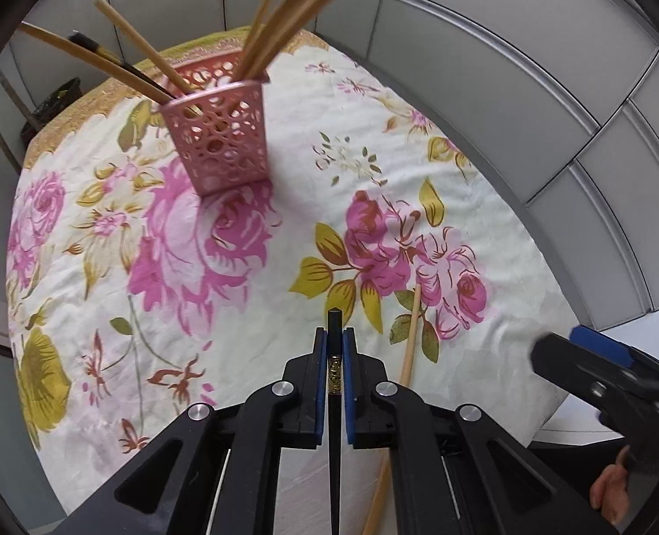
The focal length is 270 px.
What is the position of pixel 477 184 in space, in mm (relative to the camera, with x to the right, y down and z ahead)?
(159, -90, 248)

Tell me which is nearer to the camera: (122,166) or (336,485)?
(336,485)

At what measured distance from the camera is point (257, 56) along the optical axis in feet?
0.40

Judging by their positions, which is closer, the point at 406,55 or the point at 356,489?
the point at 356,489

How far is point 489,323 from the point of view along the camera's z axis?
0.627 feet

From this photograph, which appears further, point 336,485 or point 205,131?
point 205,131

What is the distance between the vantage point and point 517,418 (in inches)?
6.24

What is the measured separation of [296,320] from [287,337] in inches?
0.53

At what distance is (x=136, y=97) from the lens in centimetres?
26.2

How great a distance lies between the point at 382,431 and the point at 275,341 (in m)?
0.12

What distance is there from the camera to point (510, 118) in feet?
1.54

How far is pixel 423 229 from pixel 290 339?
0.14m

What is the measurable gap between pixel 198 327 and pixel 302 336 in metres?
0.07

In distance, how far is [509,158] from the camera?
1.774 feet

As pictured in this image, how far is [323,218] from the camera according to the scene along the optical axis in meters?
0.21

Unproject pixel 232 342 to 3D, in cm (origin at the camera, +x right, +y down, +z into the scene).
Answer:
(-6.7, 5.1, 17.1)

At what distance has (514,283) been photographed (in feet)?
0.68
